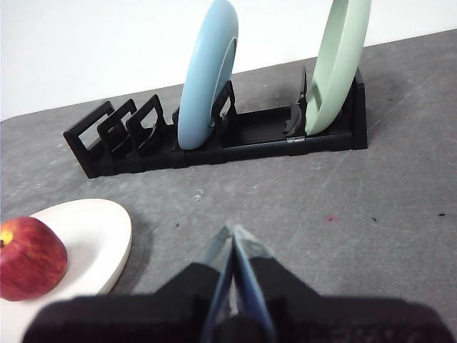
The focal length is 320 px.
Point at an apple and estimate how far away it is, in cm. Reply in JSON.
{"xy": [28, 259], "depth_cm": 27.7}
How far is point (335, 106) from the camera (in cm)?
35.9
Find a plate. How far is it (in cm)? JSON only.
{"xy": [96, 236], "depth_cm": 35.9}
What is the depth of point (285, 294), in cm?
8.0
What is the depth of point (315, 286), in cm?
24.4
